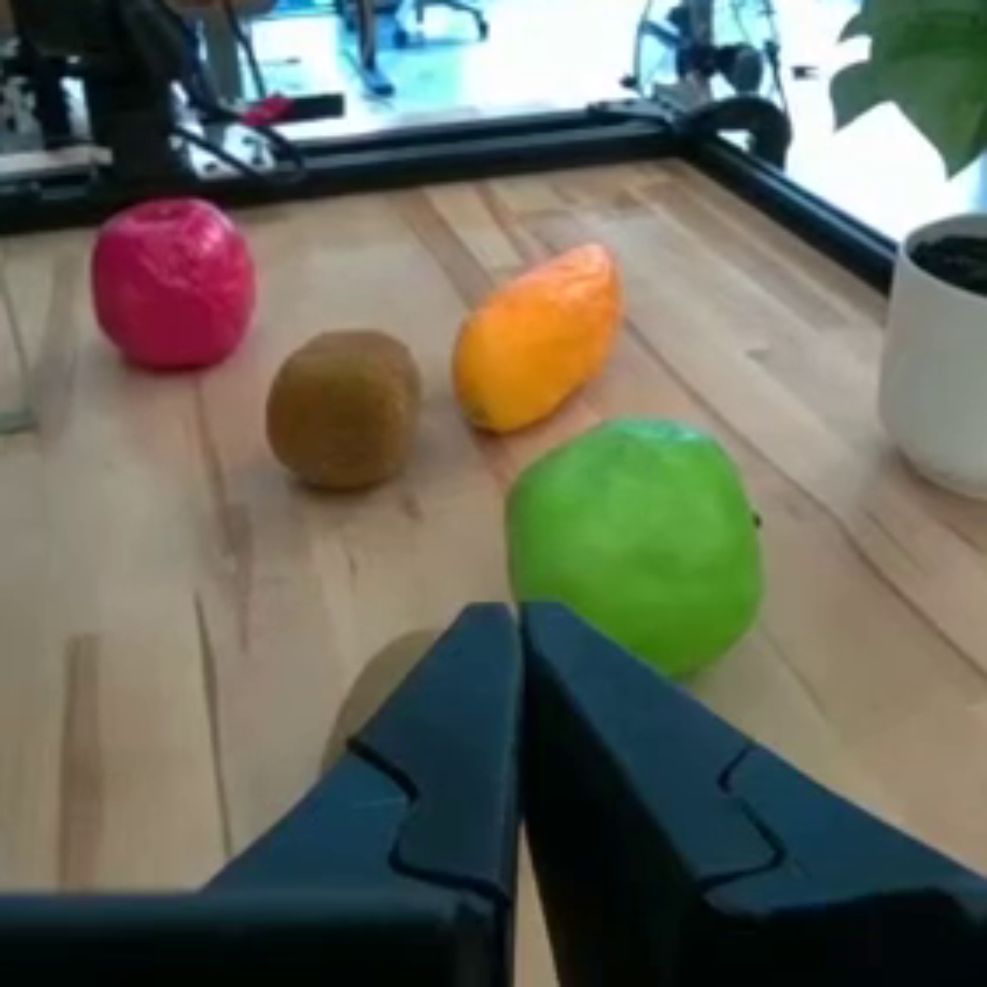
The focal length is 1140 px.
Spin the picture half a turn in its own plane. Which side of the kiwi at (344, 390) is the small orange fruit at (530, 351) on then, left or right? left
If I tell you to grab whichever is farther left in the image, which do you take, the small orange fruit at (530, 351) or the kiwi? the kiwi
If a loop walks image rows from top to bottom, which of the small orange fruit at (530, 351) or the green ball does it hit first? the small orange fruit
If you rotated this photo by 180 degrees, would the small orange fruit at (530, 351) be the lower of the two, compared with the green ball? yes
